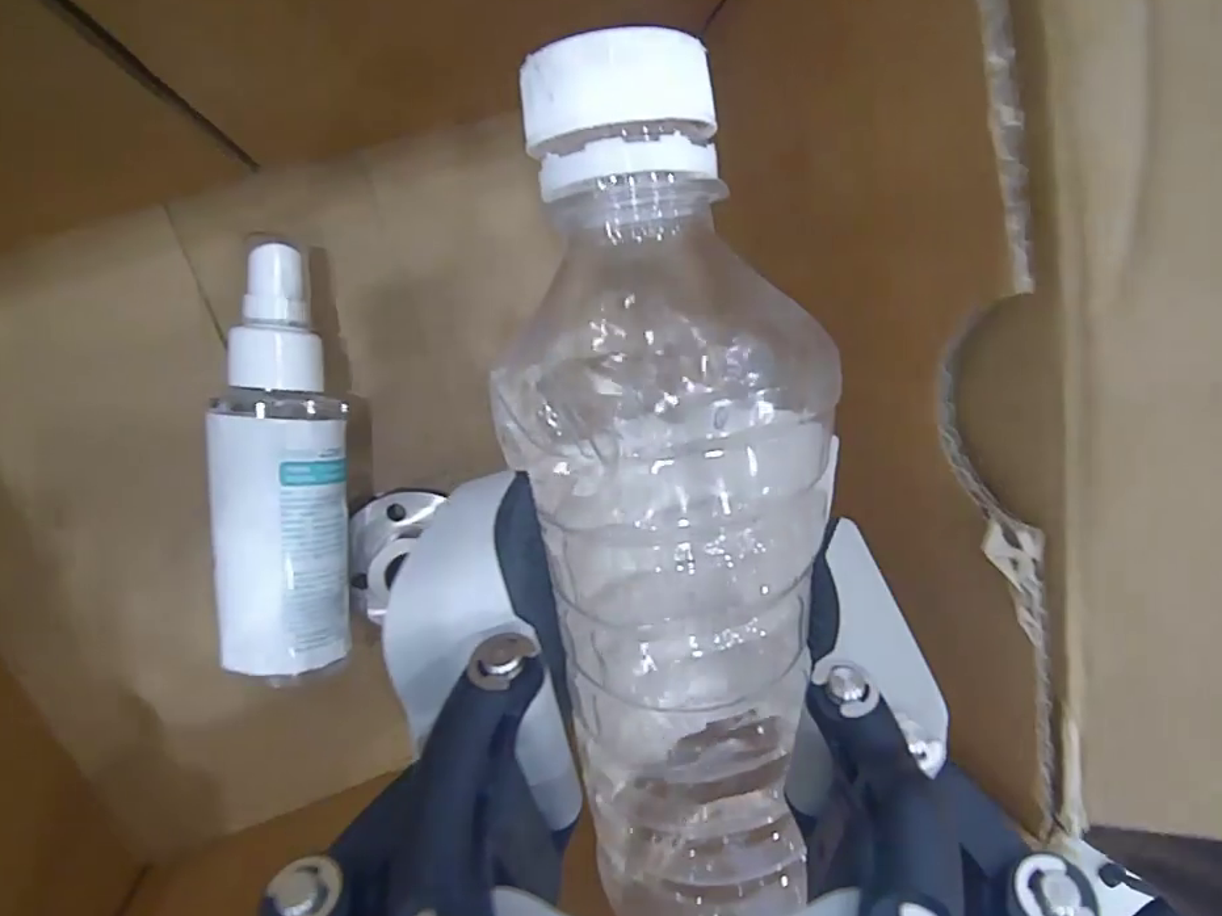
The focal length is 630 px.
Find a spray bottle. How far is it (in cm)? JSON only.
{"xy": [278, 492], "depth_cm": 18.8}
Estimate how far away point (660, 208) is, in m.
0.099
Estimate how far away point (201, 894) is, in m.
0.231
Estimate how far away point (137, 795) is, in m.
0.237
